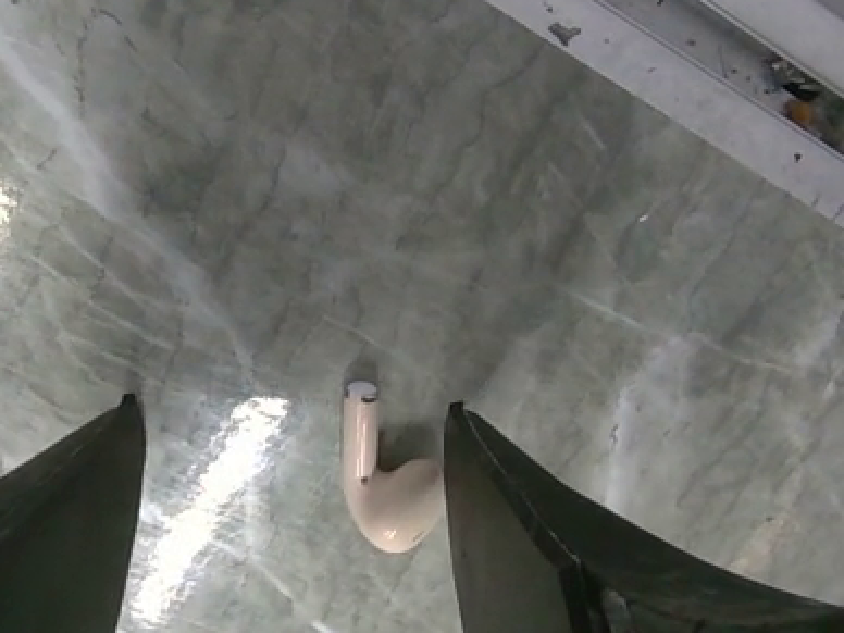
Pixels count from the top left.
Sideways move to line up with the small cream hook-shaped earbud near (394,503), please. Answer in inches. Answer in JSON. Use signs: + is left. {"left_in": -0.8}
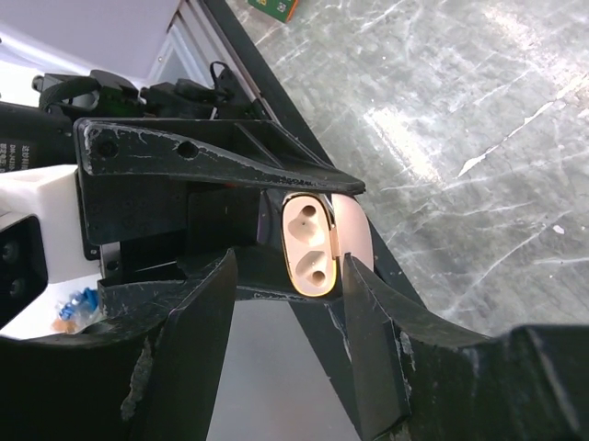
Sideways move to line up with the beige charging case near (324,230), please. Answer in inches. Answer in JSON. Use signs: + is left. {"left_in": -0.6}
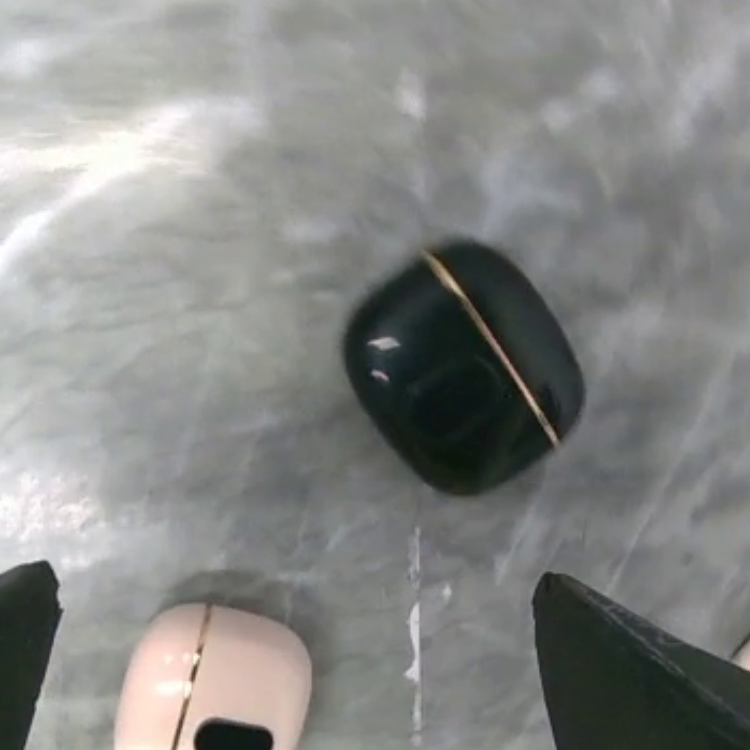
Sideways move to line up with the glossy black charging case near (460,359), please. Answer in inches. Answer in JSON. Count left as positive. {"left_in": -1.3}
